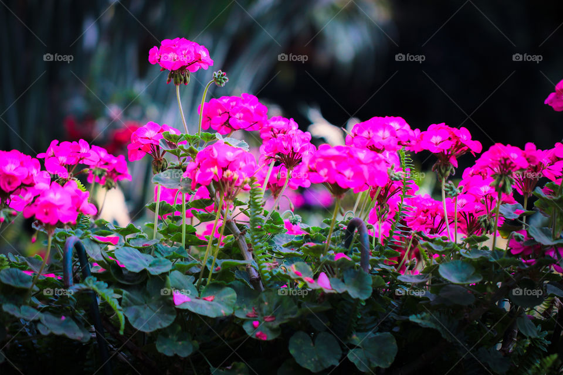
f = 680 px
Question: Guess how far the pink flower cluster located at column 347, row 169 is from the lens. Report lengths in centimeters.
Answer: The camera is 86.3 cm from the pink flower cluster located at column 347, row 169.

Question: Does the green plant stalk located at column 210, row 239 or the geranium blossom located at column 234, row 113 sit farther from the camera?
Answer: It's the geranium blossom.

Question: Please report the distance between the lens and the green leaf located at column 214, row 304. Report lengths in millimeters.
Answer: Depth: 846 mm.

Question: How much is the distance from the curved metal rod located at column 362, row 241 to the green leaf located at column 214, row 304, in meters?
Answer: About 0.206 m.

